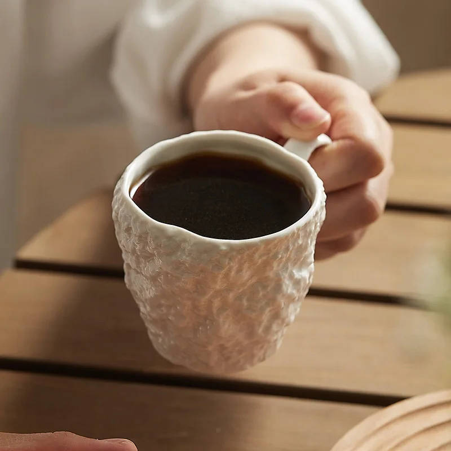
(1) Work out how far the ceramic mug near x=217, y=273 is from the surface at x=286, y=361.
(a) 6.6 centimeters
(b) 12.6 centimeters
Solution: (b) 12.6 centimeters
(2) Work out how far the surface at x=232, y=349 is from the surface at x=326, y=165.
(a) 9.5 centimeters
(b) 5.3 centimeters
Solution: (a) 9.5 centimeters
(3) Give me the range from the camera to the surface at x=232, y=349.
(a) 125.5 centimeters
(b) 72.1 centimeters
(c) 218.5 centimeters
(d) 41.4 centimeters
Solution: (d) 41.4 centimeters
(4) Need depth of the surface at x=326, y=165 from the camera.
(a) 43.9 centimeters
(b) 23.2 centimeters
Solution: (a) 43.9 centimeters
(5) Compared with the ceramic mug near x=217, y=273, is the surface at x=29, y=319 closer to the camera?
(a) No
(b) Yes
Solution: (a) No
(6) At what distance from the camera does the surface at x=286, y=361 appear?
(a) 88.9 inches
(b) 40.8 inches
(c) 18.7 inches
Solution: (c) 18.7 inches
